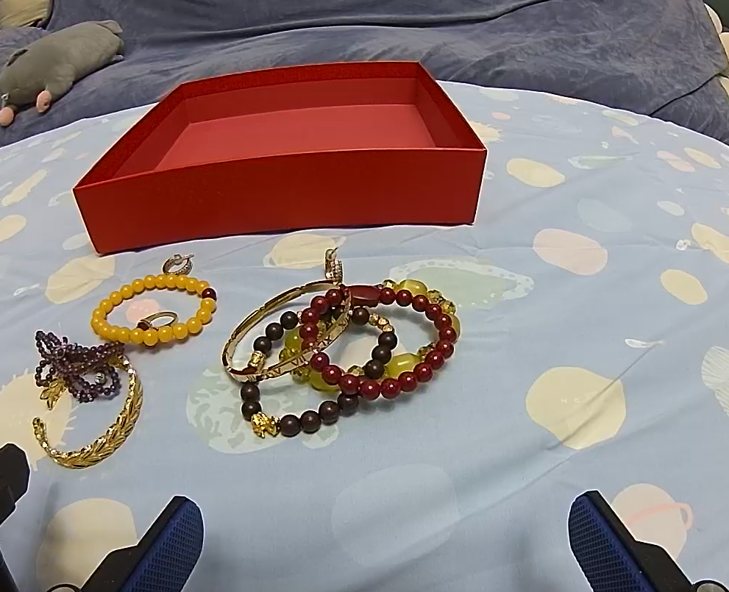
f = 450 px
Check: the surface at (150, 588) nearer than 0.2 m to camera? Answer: Yes
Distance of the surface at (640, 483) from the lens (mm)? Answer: 141
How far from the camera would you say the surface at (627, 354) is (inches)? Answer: 7.5
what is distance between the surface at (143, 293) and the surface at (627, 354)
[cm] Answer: 25.3
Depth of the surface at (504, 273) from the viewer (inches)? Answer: 9.3
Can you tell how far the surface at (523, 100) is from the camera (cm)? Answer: 49.2
